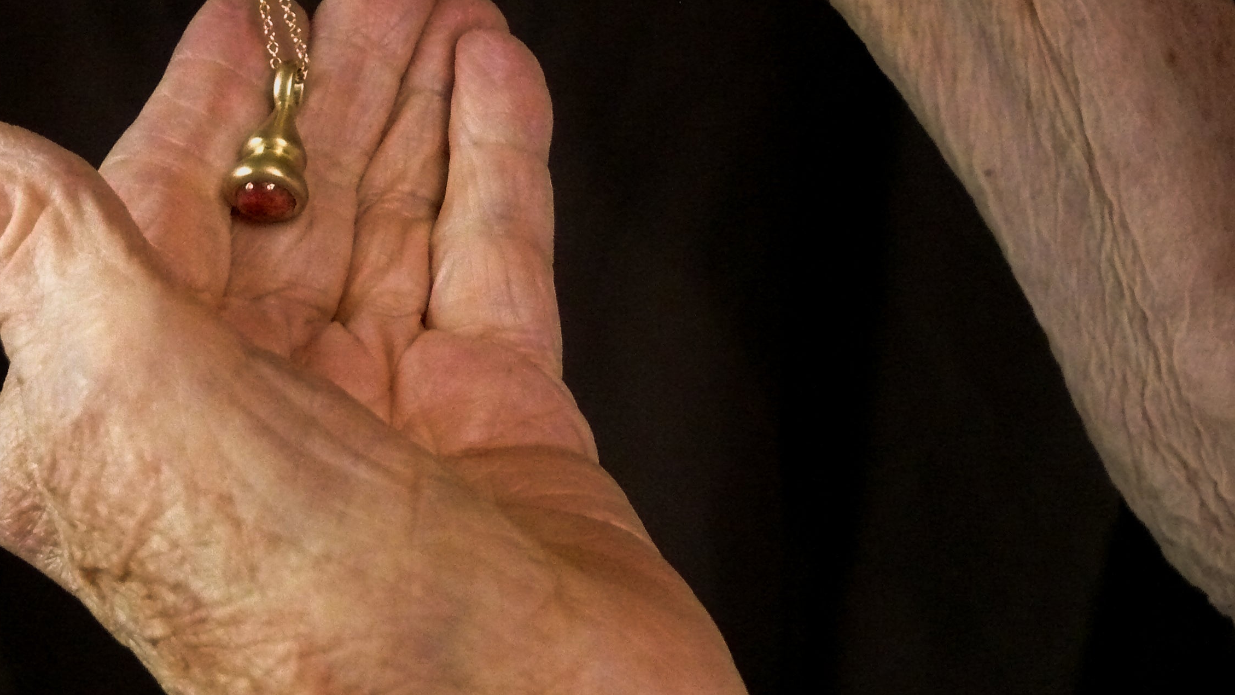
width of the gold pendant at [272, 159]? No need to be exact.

1cm

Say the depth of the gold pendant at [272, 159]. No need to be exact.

32cm

